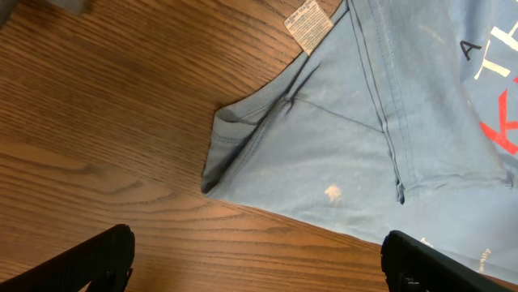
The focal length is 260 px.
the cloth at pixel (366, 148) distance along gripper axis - 12.8 cm
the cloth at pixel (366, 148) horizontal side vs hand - right
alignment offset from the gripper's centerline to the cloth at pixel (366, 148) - right: 9.0 cm, down: 2.7 cm
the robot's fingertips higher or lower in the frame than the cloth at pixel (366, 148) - lower
